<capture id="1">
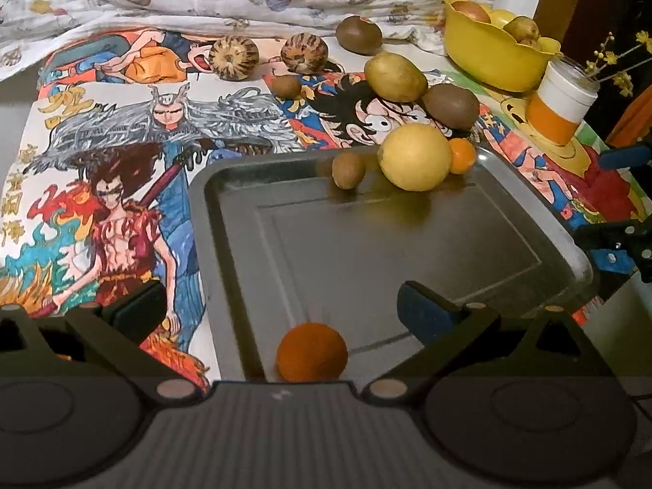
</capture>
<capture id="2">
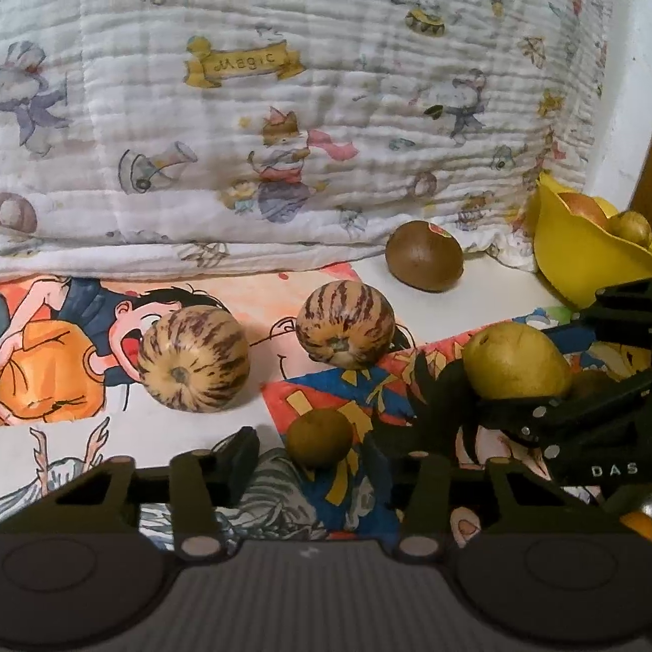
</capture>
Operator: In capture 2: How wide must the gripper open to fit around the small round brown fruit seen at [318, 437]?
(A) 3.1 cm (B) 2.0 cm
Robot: A
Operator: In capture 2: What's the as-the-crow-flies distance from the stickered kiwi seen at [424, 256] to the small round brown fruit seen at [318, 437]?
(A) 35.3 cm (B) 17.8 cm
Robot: B
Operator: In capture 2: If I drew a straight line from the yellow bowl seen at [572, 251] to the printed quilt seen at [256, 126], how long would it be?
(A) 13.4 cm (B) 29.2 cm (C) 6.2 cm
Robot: B
